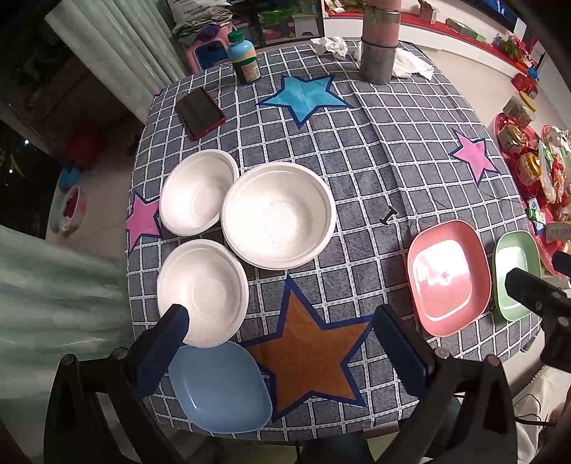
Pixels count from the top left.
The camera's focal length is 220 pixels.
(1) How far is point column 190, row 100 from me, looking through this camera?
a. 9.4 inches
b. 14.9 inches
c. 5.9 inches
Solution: b.
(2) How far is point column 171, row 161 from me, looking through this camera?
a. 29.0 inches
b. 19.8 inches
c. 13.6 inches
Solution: c.
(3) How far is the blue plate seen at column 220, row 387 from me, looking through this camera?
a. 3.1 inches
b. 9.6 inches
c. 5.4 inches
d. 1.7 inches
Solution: b.
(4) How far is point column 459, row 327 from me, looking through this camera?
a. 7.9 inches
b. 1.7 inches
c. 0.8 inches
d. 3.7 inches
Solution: a.
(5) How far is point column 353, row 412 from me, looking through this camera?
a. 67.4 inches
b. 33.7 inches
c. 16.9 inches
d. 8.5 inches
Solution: d.
